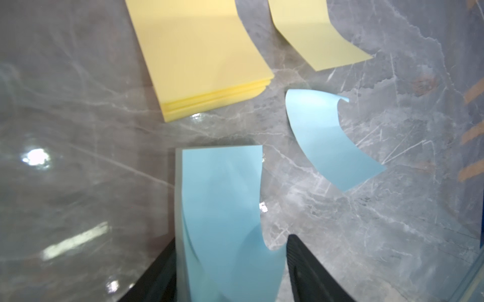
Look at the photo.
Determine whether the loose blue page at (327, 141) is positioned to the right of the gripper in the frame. Yes
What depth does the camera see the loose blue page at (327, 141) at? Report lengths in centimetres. 13.5 centimetres
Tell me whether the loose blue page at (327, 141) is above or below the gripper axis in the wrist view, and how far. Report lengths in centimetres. Up 3.2 centimetres
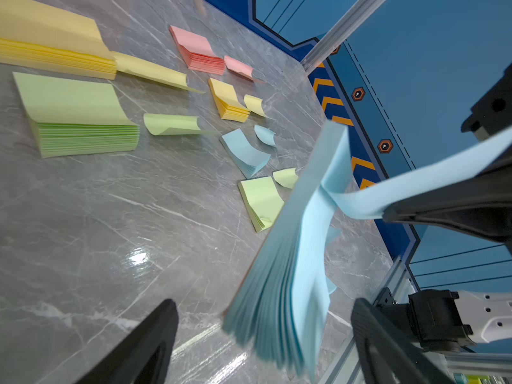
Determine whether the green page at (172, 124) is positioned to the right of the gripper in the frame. No
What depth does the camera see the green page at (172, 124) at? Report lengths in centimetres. 27.9 centimetres
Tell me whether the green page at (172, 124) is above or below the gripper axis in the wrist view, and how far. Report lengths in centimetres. Up 3.2 centimetres
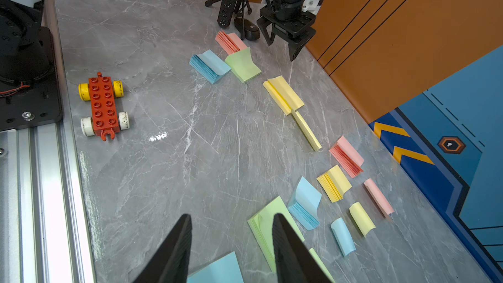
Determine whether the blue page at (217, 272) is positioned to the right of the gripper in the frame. No
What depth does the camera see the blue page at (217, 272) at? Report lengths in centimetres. 25.3 centimetres
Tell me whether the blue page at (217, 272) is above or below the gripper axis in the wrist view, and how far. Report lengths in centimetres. Down 20.1 centimetres
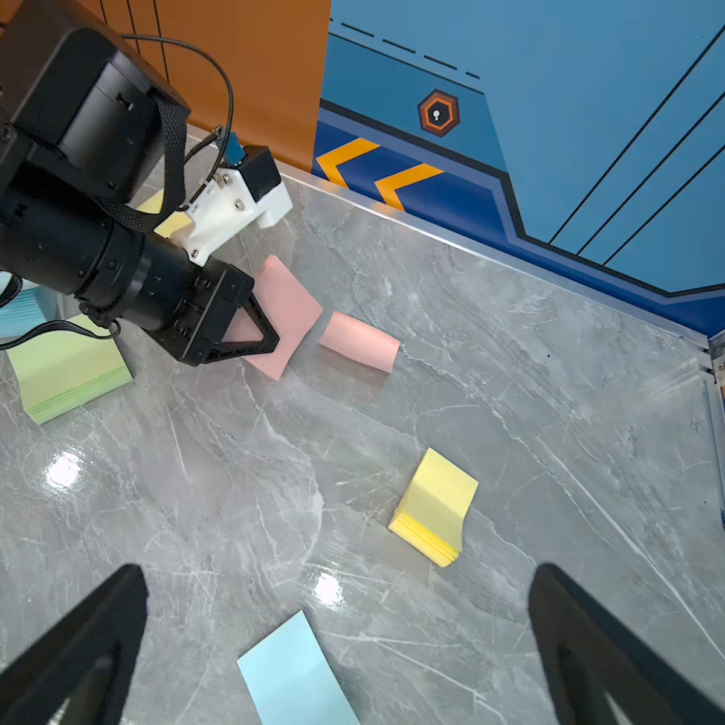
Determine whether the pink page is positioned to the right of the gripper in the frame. Yes
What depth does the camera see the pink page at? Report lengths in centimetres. 41.0 centimetres
